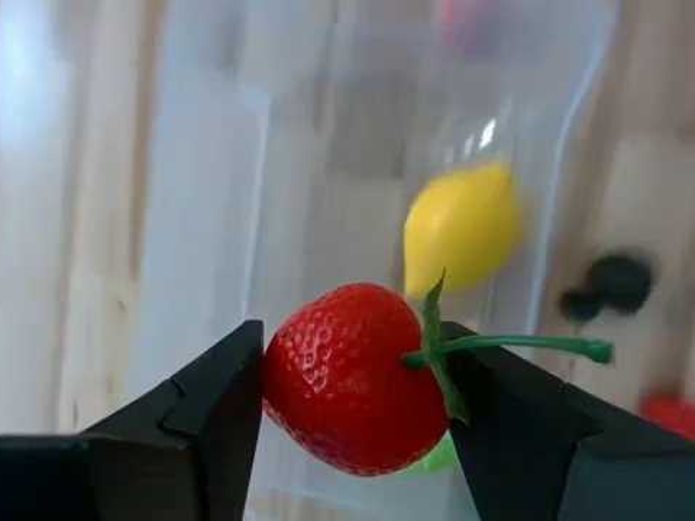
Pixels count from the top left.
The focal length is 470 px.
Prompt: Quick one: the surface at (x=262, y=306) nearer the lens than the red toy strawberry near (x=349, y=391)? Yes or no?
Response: No.

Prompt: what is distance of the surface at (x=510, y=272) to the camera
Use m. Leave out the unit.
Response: 0.220

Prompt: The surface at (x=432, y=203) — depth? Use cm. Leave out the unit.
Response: 18.9

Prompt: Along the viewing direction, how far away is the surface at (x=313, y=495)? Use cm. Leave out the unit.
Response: 23.9

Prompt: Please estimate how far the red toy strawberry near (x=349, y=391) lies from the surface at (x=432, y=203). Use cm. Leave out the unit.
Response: 11.8

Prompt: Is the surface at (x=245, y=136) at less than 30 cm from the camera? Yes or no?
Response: Yes.

